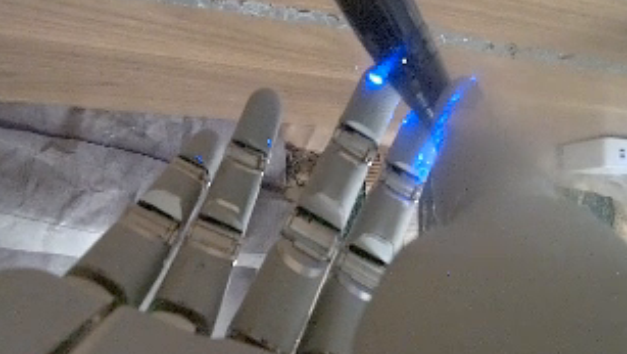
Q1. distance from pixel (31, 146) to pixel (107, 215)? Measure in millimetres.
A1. 99 mm.

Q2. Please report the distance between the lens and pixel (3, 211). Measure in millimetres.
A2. 436 mm.

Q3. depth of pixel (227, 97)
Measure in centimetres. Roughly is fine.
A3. 47 cm.

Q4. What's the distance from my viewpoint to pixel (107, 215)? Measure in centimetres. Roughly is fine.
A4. 49 cm.

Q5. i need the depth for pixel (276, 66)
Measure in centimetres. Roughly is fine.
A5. 39 cm.

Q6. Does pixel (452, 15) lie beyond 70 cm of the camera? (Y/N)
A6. N.

